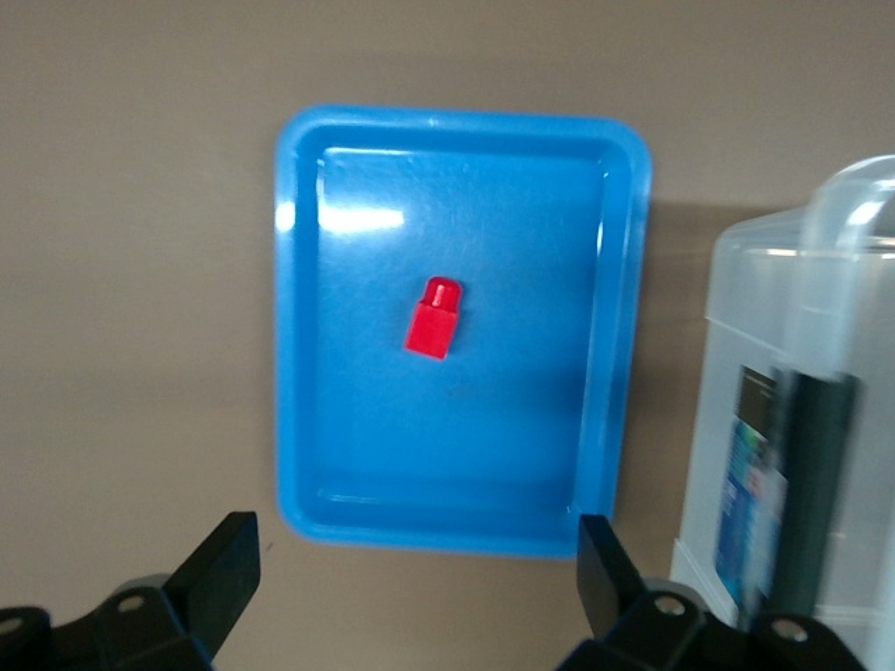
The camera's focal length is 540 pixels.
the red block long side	6 centimeters
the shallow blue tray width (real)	26 centimeters
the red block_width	3 centimeters
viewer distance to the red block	39 centimeters
